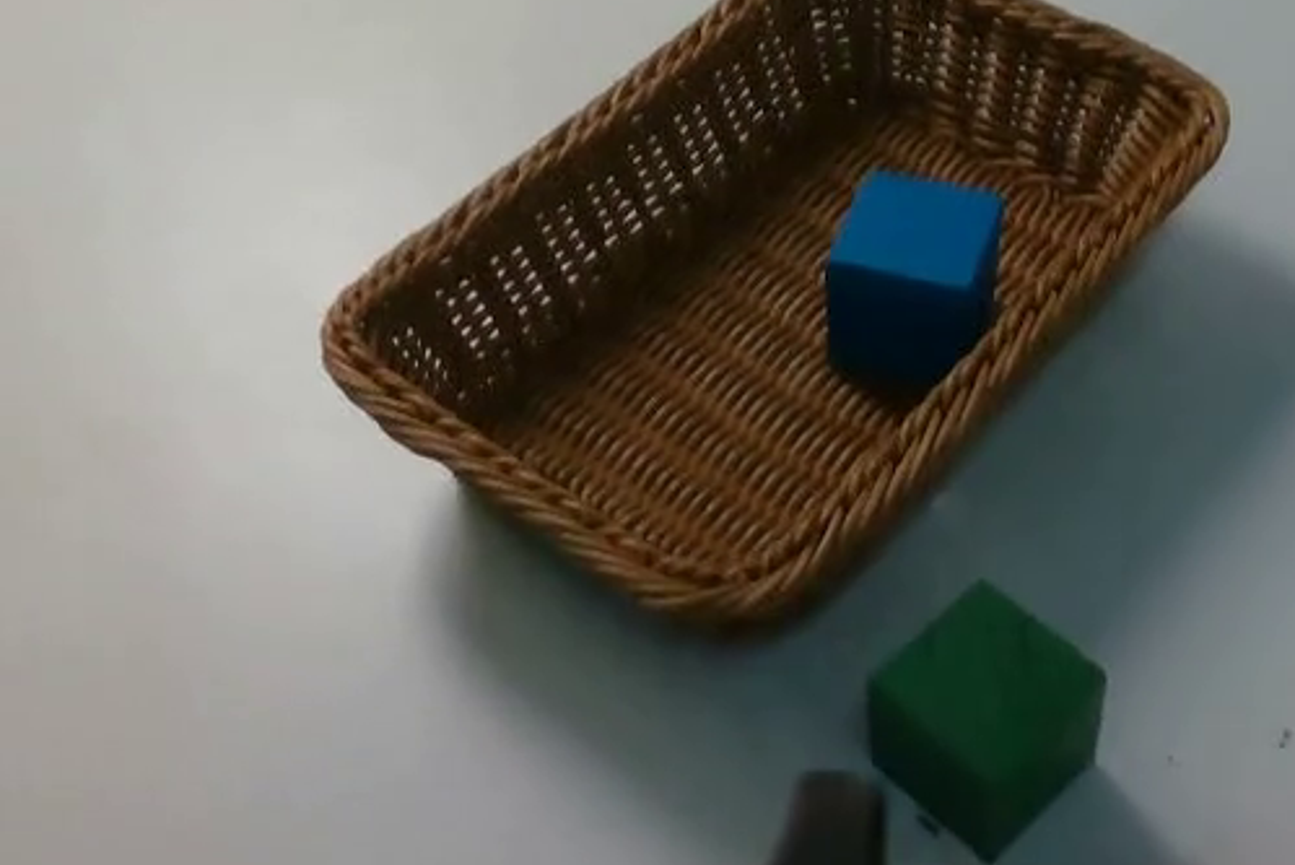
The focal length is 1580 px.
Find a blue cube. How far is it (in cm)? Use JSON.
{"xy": [914, 253], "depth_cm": 53.2}
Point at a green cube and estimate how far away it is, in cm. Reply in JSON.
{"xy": [982, 713], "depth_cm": 44.0}
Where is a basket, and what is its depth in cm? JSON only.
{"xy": [598, 338], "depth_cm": 59.2}
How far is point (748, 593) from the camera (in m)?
0.444
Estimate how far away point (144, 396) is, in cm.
58.7
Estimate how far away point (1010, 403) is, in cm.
57.6
